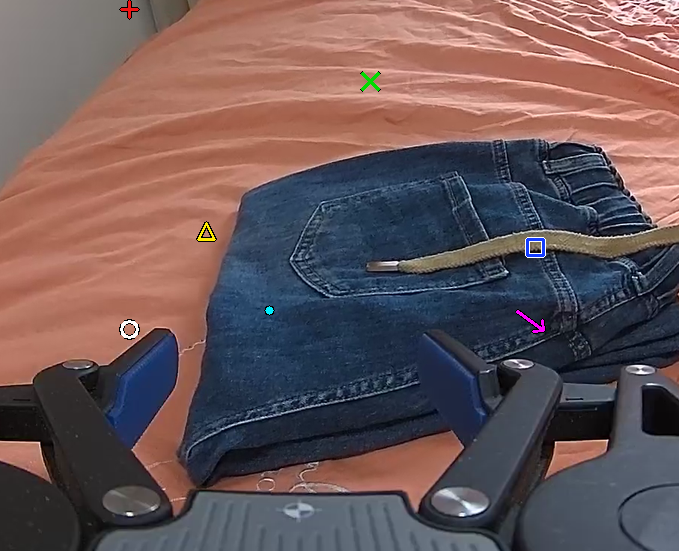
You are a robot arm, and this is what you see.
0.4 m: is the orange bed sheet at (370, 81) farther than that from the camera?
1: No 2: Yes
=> 2: Yes
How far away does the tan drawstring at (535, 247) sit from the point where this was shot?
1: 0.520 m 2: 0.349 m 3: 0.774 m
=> 2: 0.349 m
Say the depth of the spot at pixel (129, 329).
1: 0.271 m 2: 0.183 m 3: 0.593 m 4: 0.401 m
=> 4: 0.401 m
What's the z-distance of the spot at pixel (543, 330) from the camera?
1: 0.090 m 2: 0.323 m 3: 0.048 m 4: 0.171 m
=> 2: 0.323 m
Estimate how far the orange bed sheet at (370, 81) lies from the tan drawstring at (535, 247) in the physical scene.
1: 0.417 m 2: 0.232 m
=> 1: 0.417 m
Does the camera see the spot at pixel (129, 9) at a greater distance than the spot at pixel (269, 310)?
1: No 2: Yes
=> 2: Yes
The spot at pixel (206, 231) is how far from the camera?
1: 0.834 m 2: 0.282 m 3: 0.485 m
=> 3: 0.485 m
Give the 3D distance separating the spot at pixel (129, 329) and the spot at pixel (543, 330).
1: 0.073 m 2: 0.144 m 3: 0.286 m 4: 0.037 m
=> 3: 0.286 m
